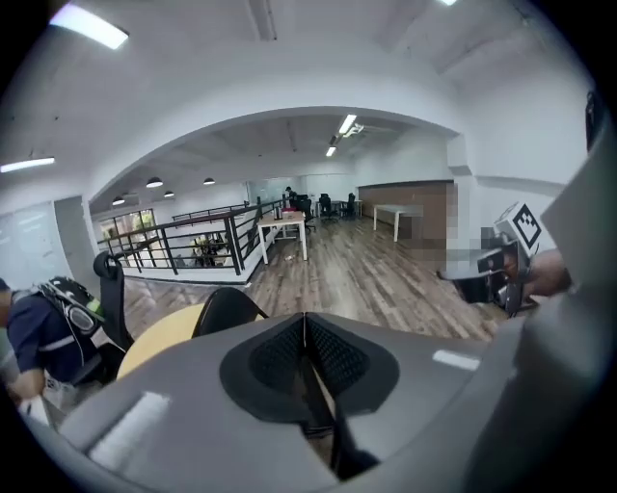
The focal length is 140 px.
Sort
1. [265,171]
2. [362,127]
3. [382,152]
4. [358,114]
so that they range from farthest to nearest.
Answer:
[265,171], [382,152], [362,127], [358,114]

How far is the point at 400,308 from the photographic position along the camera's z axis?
4.124 ft

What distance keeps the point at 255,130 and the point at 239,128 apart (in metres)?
0.527

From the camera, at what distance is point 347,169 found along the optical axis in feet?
17.812

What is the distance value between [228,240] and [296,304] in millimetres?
1202

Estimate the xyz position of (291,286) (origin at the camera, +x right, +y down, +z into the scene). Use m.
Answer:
(-0.165, 0.572, 1.846)

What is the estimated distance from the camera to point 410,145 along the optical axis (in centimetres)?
273.8

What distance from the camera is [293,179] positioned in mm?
5534

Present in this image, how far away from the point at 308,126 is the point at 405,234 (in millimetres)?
4298

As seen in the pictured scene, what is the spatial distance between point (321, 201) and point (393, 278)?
13.103 ft

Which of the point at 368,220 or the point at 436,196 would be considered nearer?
the point at 436,196

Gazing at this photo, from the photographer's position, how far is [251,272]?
2.116 metres

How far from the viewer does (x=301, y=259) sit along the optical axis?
2600 mm

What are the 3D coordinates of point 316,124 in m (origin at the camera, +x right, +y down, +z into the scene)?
(0.386, -3.655, 3.737)

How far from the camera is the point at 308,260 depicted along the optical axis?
2.555m

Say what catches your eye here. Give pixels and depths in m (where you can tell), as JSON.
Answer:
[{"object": "backrest", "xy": [227, 306], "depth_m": 0.359}, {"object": "table", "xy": [159, 332]}]

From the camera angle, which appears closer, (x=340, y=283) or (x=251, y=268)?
(x=340, y=283)

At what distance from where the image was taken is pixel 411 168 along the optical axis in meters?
2.898
